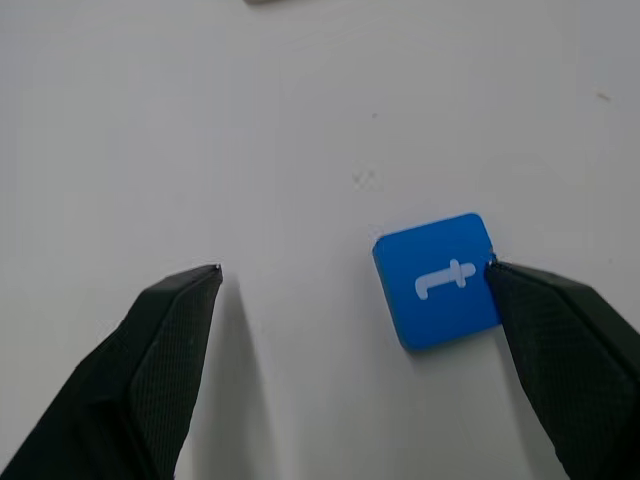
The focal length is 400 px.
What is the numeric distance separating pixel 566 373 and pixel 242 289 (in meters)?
0.087

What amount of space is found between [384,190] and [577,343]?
0.080 meters

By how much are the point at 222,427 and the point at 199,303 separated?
0.047 m

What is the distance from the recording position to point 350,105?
5.80 inches

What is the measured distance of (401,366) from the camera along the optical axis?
0.115 meters

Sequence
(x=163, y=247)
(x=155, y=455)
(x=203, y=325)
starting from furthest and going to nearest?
1. (x=163, y=247)
2. (x=203, y=325)
3. (x=155, y=455)

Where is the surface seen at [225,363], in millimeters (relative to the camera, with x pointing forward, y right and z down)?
(117, -26, 37)

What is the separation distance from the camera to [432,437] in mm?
109

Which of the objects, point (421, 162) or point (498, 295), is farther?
point (421, 162)

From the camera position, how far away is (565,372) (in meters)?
0.070

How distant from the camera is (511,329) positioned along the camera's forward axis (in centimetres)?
9.0

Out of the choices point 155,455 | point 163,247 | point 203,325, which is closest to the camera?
point 155,455

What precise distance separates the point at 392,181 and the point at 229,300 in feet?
0.223

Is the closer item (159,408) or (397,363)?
(159,408)

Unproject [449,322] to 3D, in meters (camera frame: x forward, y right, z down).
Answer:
(0.105, 0.036, 0.022)

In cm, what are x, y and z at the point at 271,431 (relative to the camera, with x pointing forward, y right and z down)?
(11.2, -1.2, 5.5)

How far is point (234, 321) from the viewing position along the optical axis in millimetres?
121

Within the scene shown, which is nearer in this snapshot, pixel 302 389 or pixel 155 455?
pixel 155 455

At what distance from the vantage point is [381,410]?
0.368ft

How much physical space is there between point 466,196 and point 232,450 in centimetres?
10.9

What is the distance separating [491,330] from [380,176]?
0.061 metres

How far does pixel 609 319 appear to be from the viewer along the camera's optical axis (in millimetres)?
67

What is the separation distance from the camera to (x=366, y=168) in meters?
0.139
